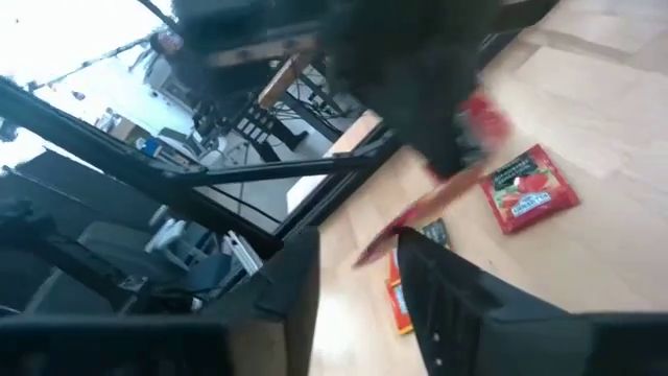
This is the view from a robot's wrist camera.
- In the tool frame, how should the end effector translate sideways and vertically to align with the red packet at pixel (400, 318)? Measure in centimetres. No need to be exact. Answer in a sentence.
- To line the gripper up with the red packet at pixel (400, 318) in its own frame, it should move 6 cm right and 18 cm down.
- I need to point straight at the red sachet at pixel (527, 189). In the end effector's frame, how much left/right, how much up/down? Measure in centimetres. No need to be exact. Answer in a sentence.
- In the end effector's frame, pointing the fingers straight at the red sachet at pixel (527, 189) calls for a shift of 17 cm right and 5 cm down.
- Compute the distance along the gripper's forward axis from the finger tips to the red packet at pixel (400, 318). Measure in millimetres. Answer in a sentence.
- Along the gripper's pointing direction, the red packet at pixel (400, 318) lies ahead of the fingertips by 173 mm.
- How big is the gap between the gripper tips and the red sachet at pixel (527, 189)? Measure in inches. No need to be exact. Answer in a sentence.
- Measured at the fingertips, my distance to the red sachet at pixel (527, 189) is 10 in.
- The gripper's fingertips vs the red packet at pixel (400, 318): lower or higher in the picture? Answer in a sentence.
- The gripper's fingertips are higher in the picture.
